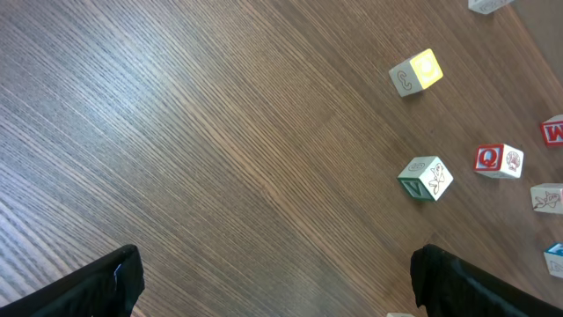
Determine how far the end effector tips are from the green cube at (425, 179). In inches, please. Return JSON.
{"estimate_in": 8.2}
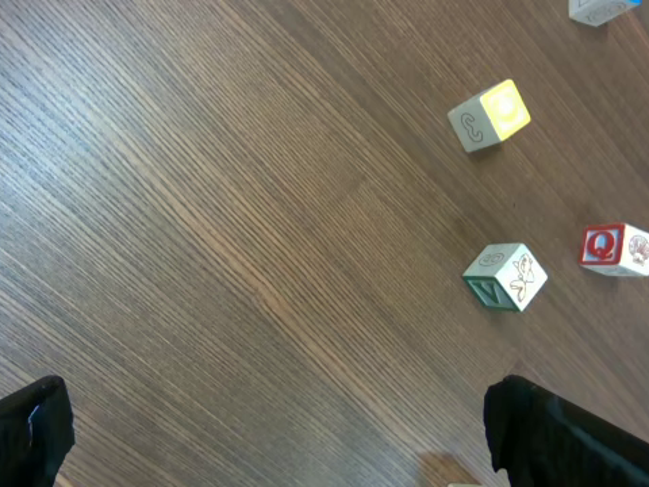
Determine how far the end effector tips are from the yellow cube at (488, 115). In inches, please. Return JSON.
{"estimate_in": 9.2}
